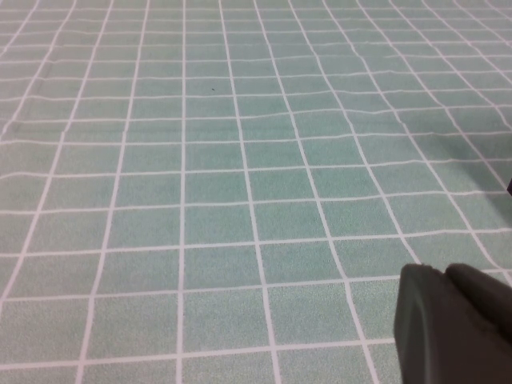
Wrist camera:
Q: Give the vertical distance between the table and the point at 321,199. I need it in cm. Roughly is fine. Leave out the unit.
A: 0
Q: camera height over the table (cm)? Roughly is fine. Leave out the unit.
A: 21
